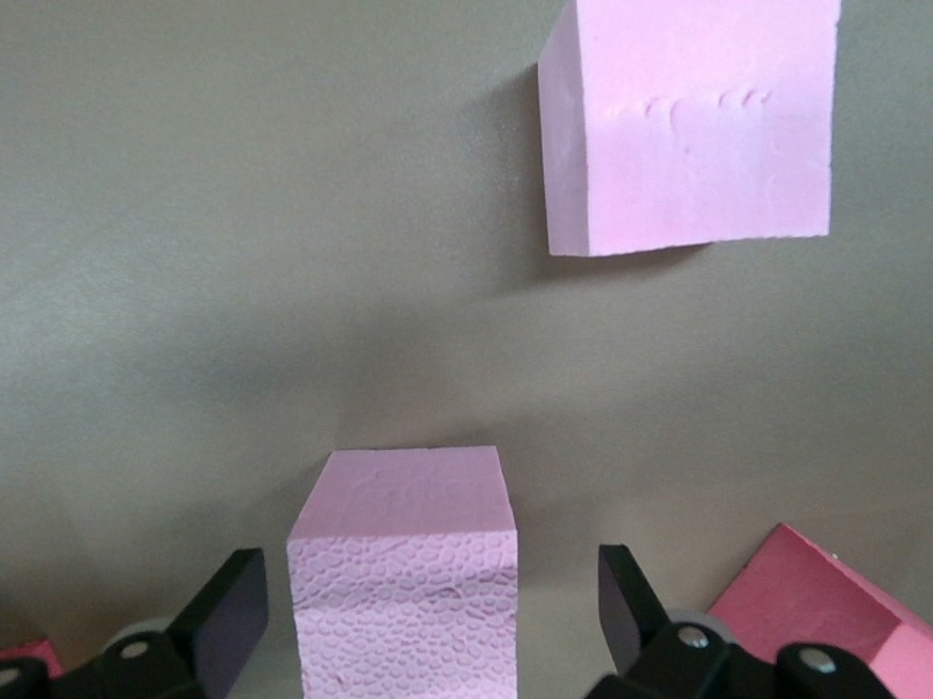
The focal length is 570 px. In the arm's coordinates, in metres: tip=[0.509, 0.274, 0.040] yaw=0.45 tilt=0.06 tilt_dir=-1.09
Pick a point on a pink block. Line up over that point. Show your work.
Pink block: at (403, 542)
Going straight down, the gripper lands at: (432, 556)
Error right in the image ≈ -0.006 m
Error up in the image ≈ 0.014 m
Image right, in the arm's axes = (cos(yaw), sin(yaw)) = (cos(0.45), sin(0.45)) = (0.900, 0.435)
Image up, in the arm's axes = (-sin(yaw), cos(yaw)) = (-0.435, 0.900)
Move = error right × image right + error up × image up = -0.006 × (0.900, 0.435) + 0.014 × (-0.435, 0.900) = (-0.011, 0.010) m
Goal = tip + move = (0.509, 0.274) + (-0.011, 0.010) = (0.498, 0.284) m
Distance to move = √((-0.011)² + 0.010²) = 0.015 m
Lined up before moving (within 0.02 m)? 0.015 < 0.02, so yes
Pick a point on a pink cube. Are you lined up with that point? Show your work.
Pink cube: at (795, 596)
Going straight down, the gripper lands at: (432, 556)
Error right in the image ≈ 0.122 m
Error up in the image ≈ -0.030 m
Image right, in the arm's axes = (cos(yaw), sin(yaw)) = (cos(0.45), sin(0.45)) = (0.900, 0.435)
Image up, in the arm's axes = (-sin(yaw), cos(yaw)) = (-0.435, 0.900)
Move = error right × image right + error up × image up = 0.122 × (0.900, 0.435) + (-0.030) × (-0.435, 0.900) = (0.123, 0.026) m
Goal = tip + move = (0.509, 0.274) + (0.123, 0.026) = (0.632, 0.300) m
Distance to move = √(0.123² + 0.026²) = 0.126 m
Lined up (within 0.02 m)? 0.126 ≥ 0.02, so no
